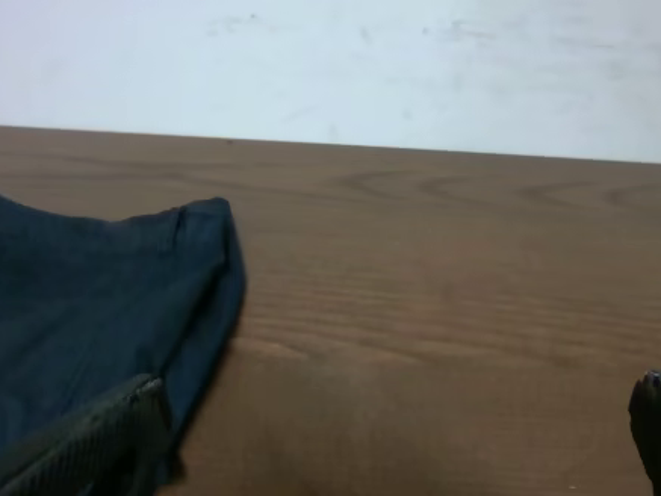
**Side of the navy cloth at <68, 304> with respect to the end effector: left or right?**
Left.

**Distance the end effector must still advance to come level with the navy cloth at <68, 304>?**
16.6 centimetres.

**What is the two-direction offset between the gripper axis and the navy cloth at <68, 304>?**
Left 19.6 centimetres, then down 9.6 centimetres.

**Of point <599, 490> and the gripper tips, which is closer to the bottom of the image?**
Point <599, 490>.

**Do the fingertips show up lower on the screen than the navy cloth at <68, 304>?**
Yes.

